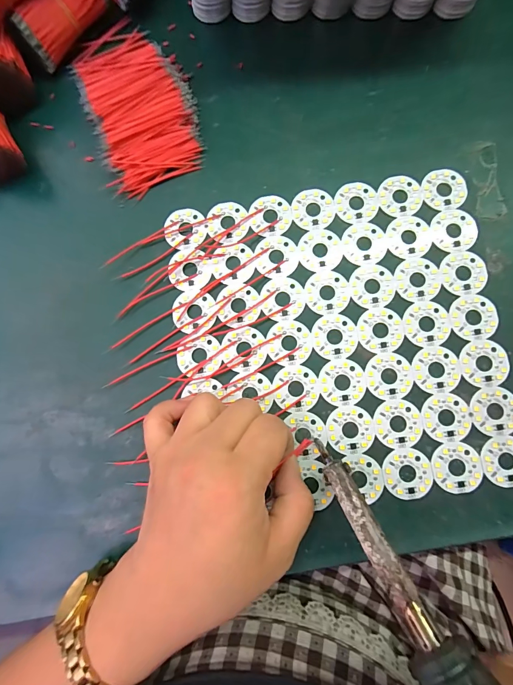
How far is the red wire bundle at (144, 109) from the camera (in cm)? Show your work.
Edges: (113, 27), (165, 180)
Actual size ≈ 12.0 cm
Size in pixels = √((165 - 113)² + (180 - 27)²) = 162 px
Focal length ≈ 350 px
Distance from the camera = focal length × actual size / size in pixels = 350 × 12.0 / 162 = 25.9 cm
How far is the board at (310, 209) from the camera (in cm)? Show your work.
Edges: (291, 209), (335, 209)
Actual size ≈ 3.1 cm
Size in pixels = 335 - 291 = 44 px
Distance from the camera = focal length × actual size / size in pixels = 350 × 3.1 / 44 = 24.7 cm
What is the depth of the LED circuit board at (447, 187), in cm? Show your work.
Edges: (421, 189), (467, 189)
Actual size ≈ 3.2 cm
Size in pixels = 467 - 421 = 46 px
Distance from the camera = focal length × actual size / size in pixels = 350 × 3.2 / 46 = 24.3 cm
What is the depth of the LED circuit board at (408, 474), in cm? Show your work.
Edges: (408, 447), (408, 500)
Actual size ≈ 3.3 cm
Size in pixels = 500 - 447 = 53 px
Distance from the camera = focal length × actual size / size in pixels = 350 × 3.3 / 53 = 21.8 cm
